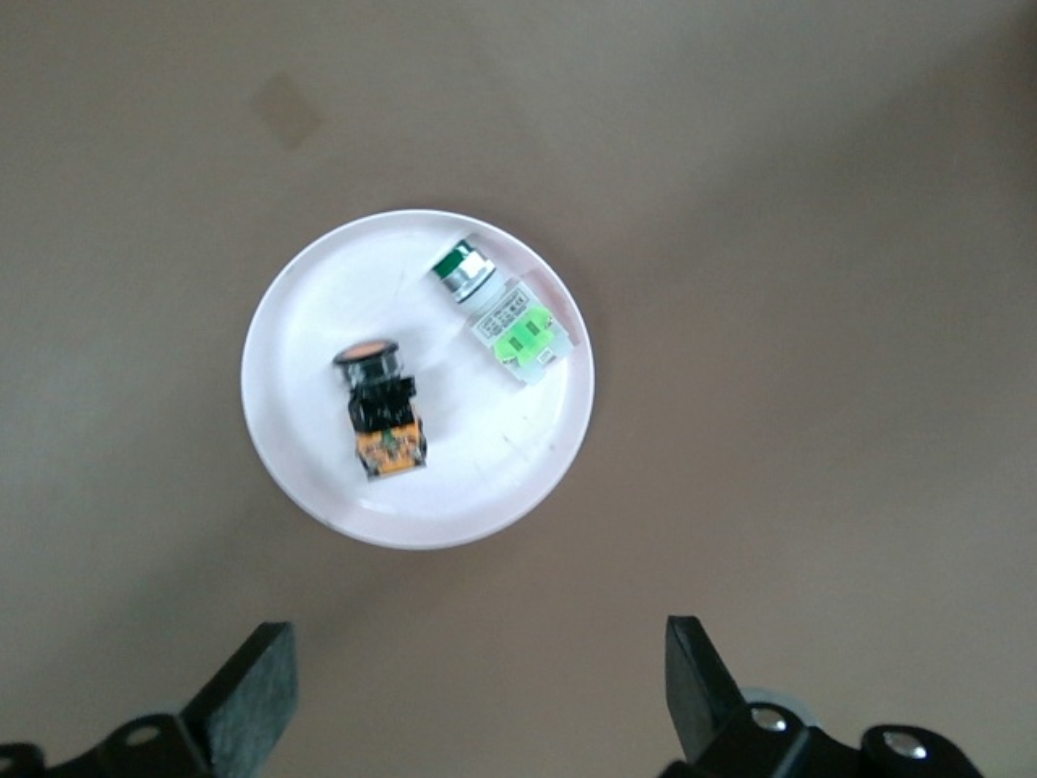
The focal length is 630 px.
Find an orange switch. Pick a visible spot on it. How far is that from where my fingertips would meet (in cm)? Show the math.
Where the fingertips would meet: at (484, 633), depth ≈ 16.4 cm
Orange switch: at (378, 409), depth ≈ 32.2 cm
Forward = object depth − fingertip depth = 32.2 − 16.4 = 15.8 cm
Right of the fingertips ≈ -6.4 cm
Down from the fingertips ≈ -5.5 cm
Straight-line distance = √(forward² + right² + down²) = √(15.8² + (-6.4)² + (-5.5)²) = 17.9 cm
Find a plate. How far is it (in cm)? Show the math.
Position in the image: (470, 470)
Edges: (240, 380), (593, 380)
Size in pixels = 593 − 240 = 353 px
True size ≈ 18.6 cm
Distance from the camera = focal length × true size ÷ size in pixels = 630 × 18.6 ÷ 353 = 33.2 cm
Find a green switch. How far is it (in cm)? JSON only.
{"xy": [499, 312], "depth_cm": 31.7}
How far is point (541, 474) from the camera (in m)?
0.367
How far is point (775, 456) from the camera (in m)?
0.400
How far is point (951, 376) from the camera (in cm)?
40.8
